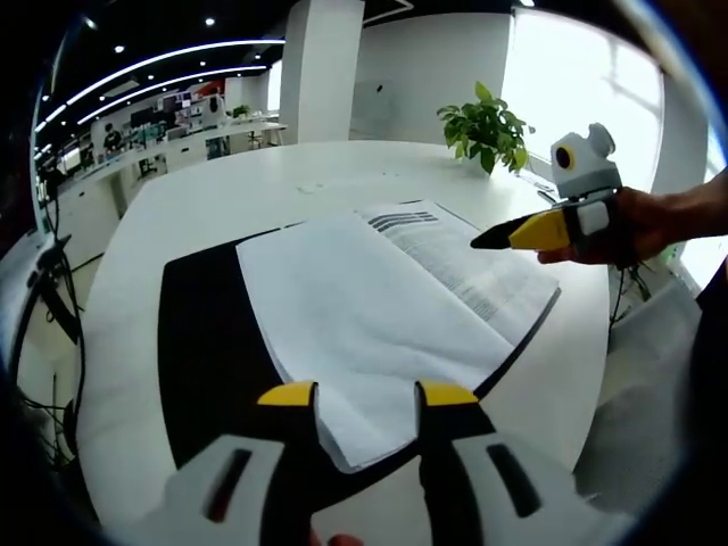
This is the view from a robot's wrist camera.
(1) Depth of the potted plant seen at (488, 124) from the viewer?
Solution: Close to 68.5 centimetres.
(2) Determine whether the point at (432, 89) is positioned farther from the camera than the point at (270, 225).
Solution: Yes.
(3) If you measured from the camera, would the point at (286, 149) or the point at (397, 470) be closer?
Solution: Should be the point at (397, 470).
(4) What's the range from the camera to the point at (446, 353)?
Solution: 18.9 centimetres or so.
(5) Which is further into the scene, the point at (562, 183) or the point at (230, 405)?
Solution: The point at (562, 183) is the farther one.
